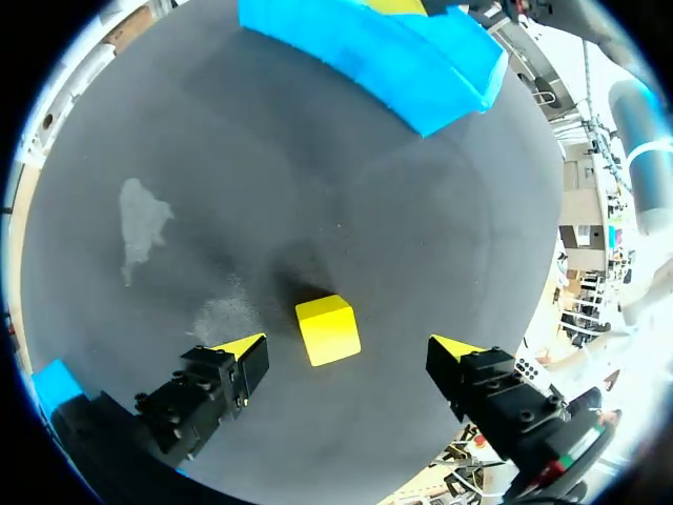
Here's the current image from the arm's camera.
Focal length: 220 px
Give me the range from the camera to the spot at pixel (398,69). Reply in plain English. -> Measured from the camera, the spot at pixel (398,69) is 4.2 in away.
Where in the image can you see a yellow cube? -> (328,328)
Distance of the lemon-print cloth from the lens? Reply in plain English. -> No lemon-print cloth in view, so I can't say.
